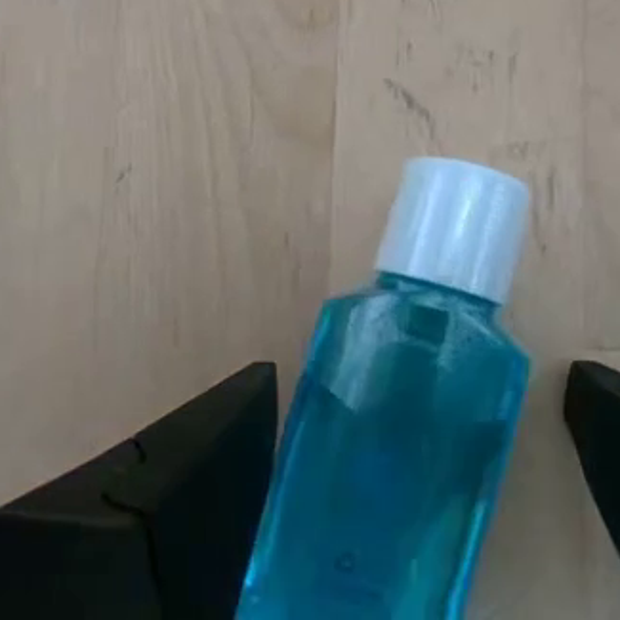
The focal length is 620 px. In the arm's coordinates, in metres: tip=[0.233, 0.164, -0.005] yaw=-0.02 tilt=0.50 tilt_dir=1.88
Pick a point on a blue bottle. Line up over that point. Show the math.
Blue bottle: at (390, 449)
Where the gripper would land: (422, 383)
Error right in the picture ≈ -0.003 m
Error up in the picture ≈ -0.009 m
Picture right, in the arm's axes = (cos(yaw), sin(yaw)) = (cos(-0.02), sin(-0.02)) = (1.000, -0.020)
Picture up, in the arm's axes = (-sin(yaw), cos(yaw)) = (0.020, 1.000)
Move = error right × picture right + error up × picture up = -0.003 × (1.000, -0.020) + (-0.009) × (0.020, 1.000) = (-0.003, -0.009) m
New position = tip + move = (0.233, 0.164) + (-0.003, -0.009) = (0.230, 0.155) m
Length of the move = √((-0.003)² + (-0.009)²) = 0.009 m
Lined up before the move (within 0.02 m)? 0.009 < 0.02, so yes
